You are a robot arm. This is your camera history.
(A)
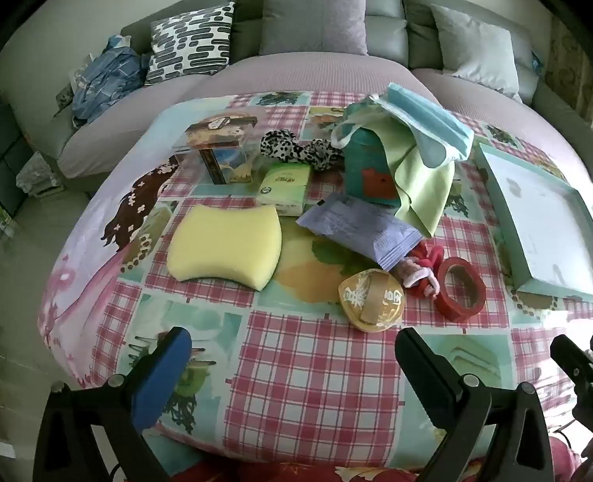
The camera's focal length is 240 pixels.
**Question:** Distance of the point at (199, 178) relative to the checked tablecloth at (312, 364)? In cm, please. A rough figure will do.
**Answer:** About 26 centimetres, straight-line.

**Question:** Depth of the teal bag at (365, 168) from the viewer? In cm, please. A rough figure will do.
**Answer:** The camera is 20 centimetres from the teal bag at (365, 168).

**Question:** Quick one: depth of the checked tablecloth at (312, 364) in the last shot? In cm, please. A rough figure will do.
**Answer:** Somewhere near 16 centimetres.

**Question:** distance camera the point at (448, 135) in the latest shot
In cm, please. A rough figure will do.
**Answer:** 15 centimetres.

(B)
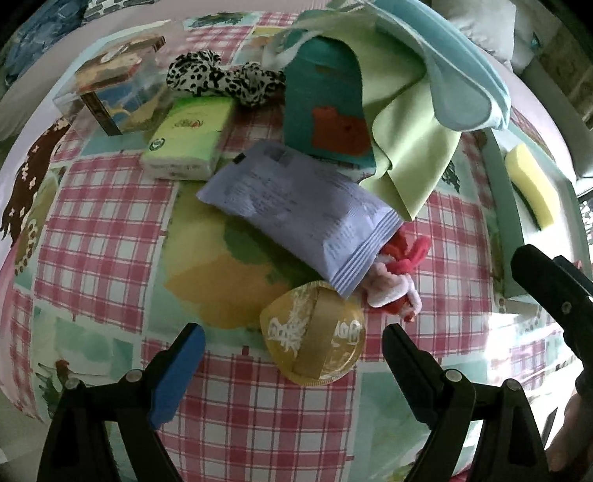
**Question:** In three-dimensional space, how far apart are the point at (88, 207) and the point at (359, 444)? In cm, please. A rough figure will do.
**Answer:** 32 centimetres

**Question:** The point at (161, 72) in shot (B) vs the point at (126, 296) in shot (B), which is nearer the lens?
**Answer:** The point at (126, 296) in shot (B), by the look of it.

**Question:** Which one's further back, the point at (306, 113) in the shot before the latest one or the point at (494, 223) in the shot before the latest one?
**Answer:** The point at (306, 113) in the shot before the latest one lies farther out.

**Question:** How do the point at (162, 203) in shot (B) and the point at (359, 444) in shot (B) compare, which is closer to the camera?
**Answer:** The point at (359, 444) in shot (B) is nearer the lens.

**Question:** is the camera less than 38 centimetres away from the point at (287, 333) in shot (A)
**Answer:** Yes

